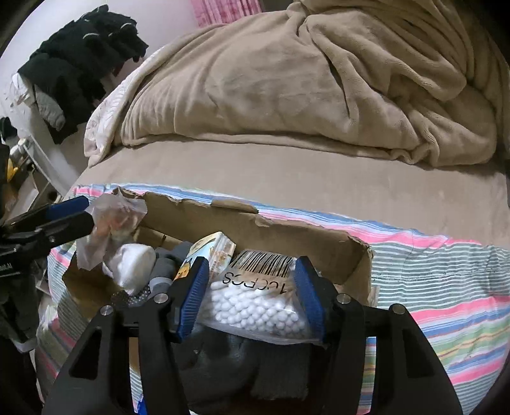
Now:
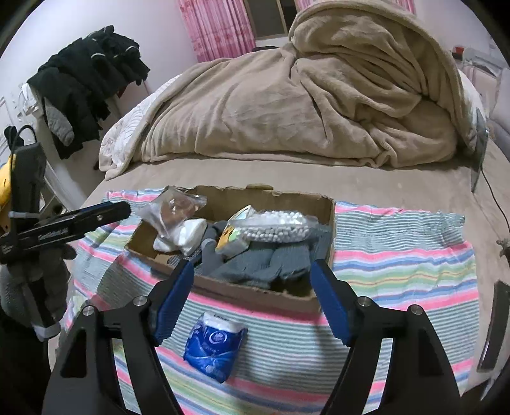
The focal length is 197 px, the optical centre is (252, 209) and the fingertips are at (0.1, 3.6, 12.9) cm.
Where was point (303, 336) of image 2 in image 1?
out of view
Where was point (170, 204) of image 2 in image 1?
[103, 217]
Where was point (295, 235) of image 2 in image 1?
[283, 333]
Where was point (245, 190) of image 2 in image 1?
[210, 208]
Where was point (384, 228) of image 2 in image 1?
[427, 269]
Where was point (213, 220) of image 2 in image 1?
[176, 238]
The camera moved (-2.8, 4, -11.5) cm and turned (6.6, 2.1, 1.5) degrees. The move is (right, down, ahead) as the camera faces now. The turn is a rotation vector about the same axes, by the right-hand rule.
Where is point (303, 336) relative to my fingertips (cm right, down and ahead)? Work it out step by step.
In image 1: out of view, so can't triangulate
Depth: about 17.3 cm
Right of the camera: about 5.5 cm
Down from the camera: about 13.6 cm
From the fingertips = (right, down, depth) - fingertips = (5.5, 13.6, 17.3) - (0.1, 3.6, 12.9) = (5.4, 10.0, 4.4) cm
Between the fingers? no
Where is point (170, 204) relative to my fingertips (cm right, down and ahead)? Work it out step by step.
In image 1: (103, 217)
Lens distortion: too large to triangulate
Depth: about 25.4 cm
Right of the camera: about -11.3 cm
Down from the camera: about -0.7 cm
From the fingertips = (right, down, depth) - fingertips = (-11.3, -0.7, 25.4) - (0.1, 3.6, 12.9) = (-11.4, -4.3, 12.5) cm
Between the fingers? no
